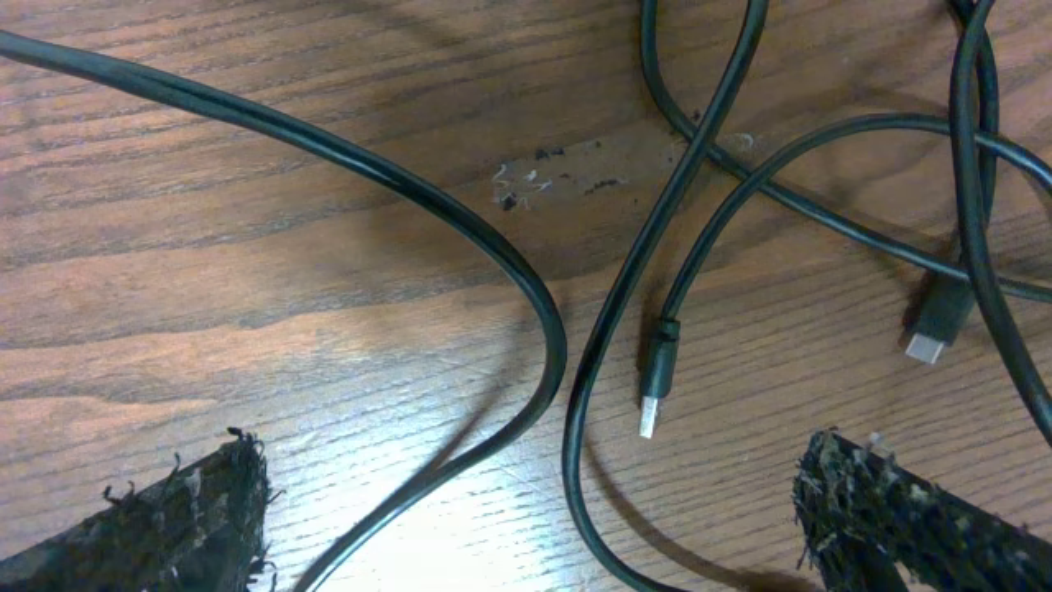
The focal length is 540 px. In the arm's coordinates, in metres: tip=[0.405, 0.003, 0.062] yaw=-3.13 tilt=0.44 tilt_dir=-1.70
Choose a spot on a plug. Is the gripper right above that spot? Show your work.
Plug: at (653, 382)
Where the gripper would land: (506, 408)
Error right in the image ≈ 0.043 m
Error up in the image ≈ 0.009 m
Image right, in the arm's axes = (cos(yaw), sin(yaw)) = (cos(-3.13), sin(-3.13)) = (-1.000, -0.012)
Image up, in the arm's axes = (-sin(yaw), cos(yaw)) = (0.012, -1.000)
Move = error right * image right + error up * image up = 0.043 * (-1.000, -0.012) + 0.009 * (0.012, -1.000) = (-0.043, -0.010) m
Target = tip + move = (0.405, 0.003) + (-0.043, -0.010) = (0.362, -0.007) m
Distance to move = sqrt((-0.043)^2 + (-0.010)^2) = 0.044 m
Lined up (within 0.02 m)? 0.044 >= 0.02, so no
